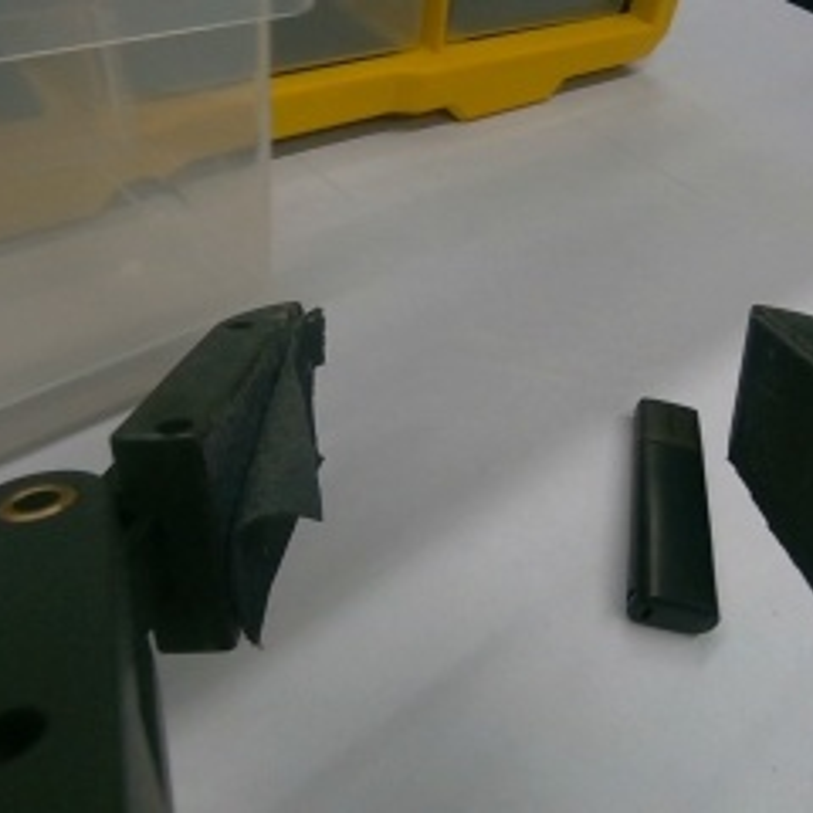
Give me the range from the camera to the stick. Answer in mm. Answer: about 164 mm
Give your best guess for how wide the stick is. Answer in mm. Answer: about 17 mm
